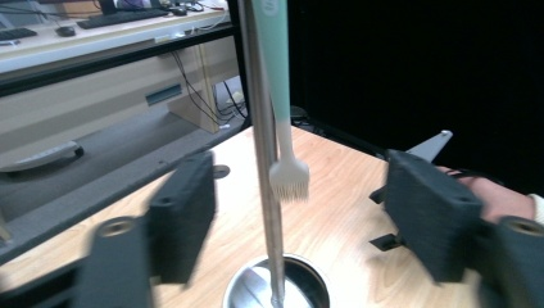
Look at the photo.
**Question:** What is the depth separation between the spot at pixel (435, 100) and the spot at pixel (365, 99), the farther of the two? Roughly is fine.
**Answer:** Something like 23 centimeters.

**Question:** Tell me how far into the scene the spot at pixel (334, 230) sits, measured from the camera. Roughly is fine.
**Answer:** I'd estimate 46 centimeters.

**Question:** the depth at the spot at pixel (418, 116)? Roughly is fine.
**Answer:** I'd say 105 centimeters.

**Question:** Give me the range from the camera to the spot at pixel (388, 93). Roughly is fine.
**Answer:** About 111 centimeters.

